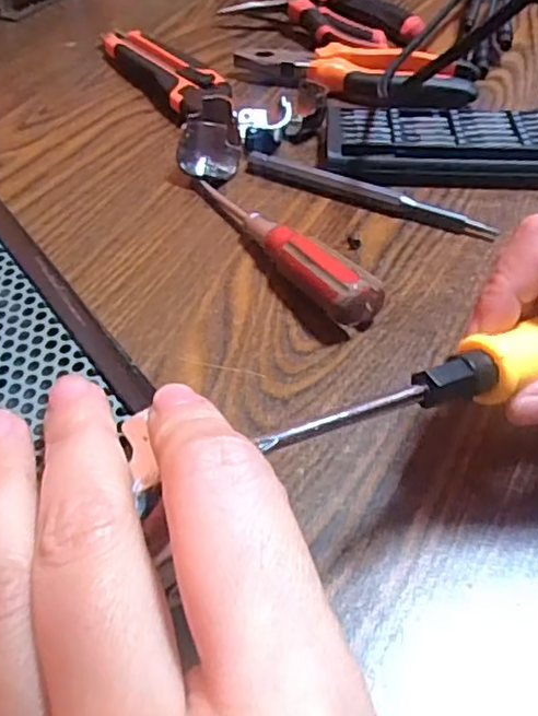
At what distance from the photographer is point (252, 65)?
0.457 meters

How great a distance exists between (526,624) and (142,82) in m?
0.392

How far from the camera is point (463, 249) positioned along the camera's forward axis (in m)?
0.339

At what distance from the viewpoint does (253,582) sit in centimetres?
9.1

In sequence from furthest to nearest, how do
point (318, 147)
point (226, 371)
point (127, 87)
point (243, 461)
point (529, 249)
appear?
point (127, 87)
point (318, 147)
point (226, 371)
point (529, 249)
point (243, 461)

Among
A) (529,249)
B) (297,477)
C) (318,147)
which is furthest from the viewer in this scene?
(318,147)

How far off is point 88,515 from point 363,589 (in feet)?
0.456

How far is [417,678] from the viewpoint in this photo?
0.205 metres

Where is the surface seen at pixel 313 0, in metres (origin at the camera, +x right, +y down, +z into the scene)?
(0.034, -0.277, 0.513)

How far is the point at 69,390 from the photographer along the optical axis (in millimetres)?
137

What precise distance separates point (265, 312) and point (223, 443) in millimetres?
205

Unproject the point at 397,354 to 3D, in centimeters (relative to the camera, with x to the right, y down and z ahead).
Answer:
(5.4, -0.2, 29.1)

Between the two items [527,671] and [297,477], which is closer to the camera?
[527,671]

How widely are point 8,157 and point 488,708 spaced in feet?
1.180

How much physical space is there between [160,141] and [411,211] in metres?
0.158

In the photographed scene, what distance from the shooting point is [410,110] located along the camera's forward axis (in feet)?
1.323

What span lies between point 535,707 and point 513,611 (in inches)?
1.04

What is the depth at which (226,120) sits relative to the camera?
39.3 centimetres

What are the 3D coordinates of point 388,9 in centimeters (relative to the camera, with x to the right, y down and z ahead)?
(9.3, -27.2, 52.0)

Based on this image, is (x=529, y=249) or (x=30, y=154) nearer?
(x=529, y=249)

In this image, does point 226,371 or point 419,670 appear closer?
point 419,670

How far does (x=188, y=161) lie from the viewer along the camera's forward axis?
1.227 feet

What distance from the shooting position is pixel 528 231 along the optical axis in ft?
0.677
